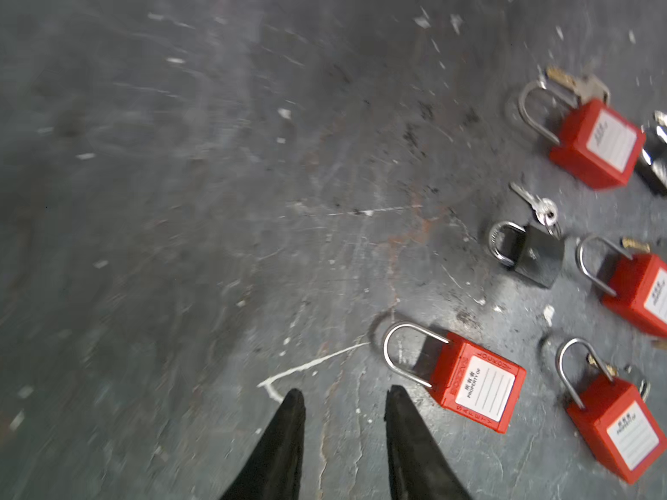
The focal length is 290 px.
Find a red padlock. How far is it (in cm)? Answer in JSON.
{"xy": [476, 384], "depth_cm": 17.0}
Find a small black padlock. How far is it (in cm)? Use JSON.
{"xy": [539, 247], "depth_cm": 18.8}
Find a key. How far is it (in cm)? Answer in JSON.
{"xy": [545, 208], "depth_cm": 20.2}
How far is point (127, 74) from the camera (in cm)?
16.9
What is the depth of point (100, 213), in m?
0.164
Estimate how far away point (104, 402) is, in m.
0.160
